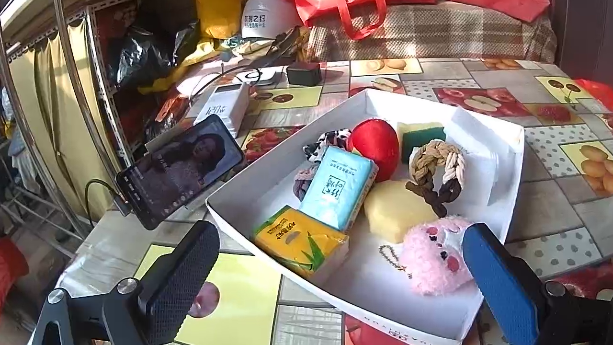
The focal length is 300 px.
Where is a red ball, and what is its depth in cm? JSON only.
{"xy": [373, 146], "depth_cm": 28.7}
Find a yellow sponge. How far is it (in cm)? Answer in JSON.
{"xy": [397, 211], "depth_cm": 25.4}
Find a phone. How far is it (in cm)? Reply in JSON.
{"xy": [179, 177], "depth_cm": 30.7}
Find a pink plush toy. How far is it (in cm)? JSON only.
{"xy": [433, 261], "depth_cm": 19.4}
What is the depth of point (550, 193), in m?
0.28
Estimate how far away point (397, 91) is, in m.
0.54
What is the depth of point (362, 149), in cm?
29.2
